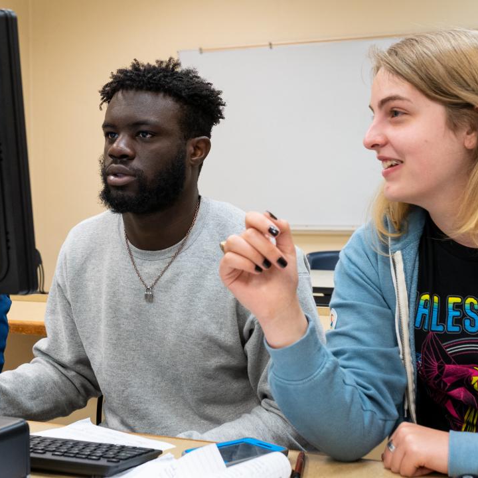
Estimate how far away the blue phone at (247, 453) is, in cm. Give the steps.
Edge pixels: (223, 462), (287, 449)
Real size parallel to the image plane ≈ 9.4 cm
Size in pixels = √((287 - 223)² + (462 - 449)²) = 65 px
Focal length ≈ 730 px
Depth = focal length × real size / size in pixels = 730 × 9.4 / 65 = 105.6 cm
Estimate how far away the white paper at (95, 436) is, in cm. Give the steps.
Edge pixels: (39, 431), (173, 447)
Real size parallel to the image plane ≈ 21.9 cm
Size in pixels = √((173 - 39)² + (447 - 431)²) = 135 px
Depth = focal length × real size / size in pixels = 730 × 21.9 / 135 = 118.4 cm
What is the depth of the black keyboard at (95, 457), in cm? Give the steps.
Edge pixels: (29, 438), (162, 453)
Real size parallel to the image plane ≈ 18.5 cm
Size in pixels = √((162 - 29)² + (453 - 438)²) = 134 px
Depth = focal length × real size / size in pixels = 730 × 18.5 / 134 = 100.8 cm
